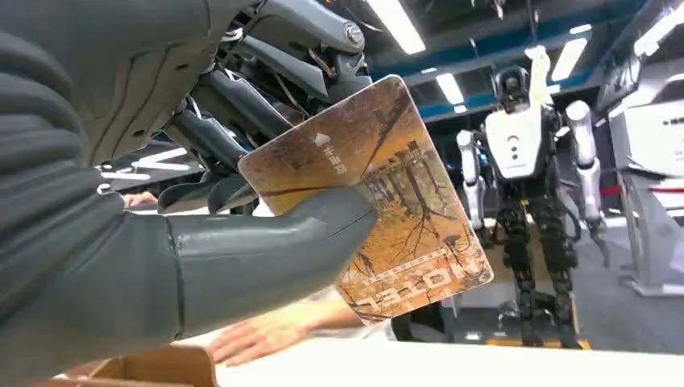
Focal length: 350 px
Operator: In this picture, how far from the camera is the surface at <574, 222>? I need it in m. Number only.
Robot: 1.84
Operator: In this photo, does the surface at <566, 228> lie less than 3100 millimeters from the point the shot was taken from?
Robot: Yes
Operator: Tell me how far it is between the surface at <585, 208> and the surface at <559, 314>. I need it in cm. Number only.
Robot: 65
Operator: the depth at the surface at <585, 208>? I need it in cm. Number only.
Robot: 175
